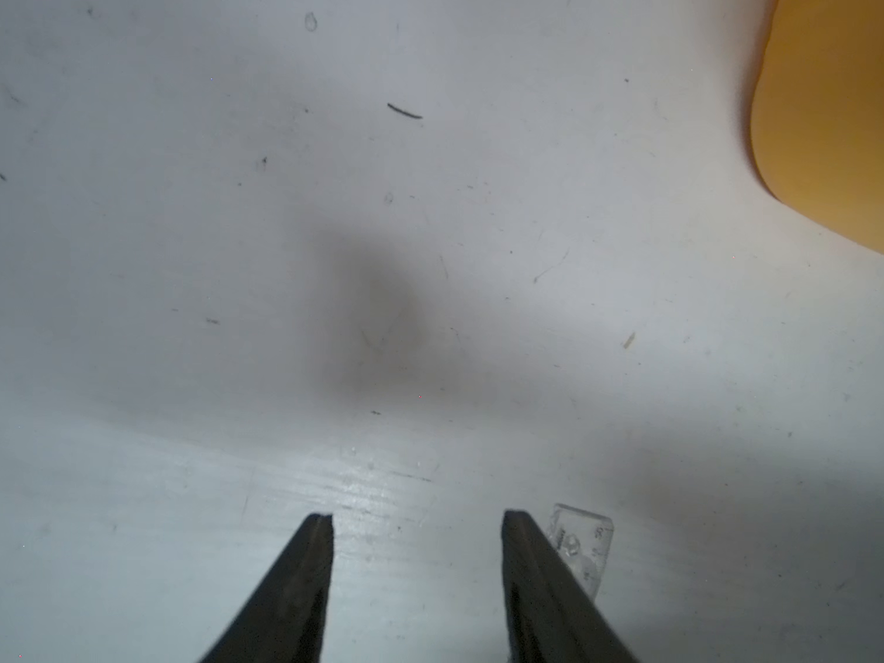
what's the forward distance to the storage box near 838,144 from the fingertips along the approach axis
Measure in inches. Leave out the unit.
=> 3.7
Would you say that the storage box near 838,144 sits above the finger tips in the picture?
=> yes
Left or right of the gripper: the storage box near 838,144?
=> right
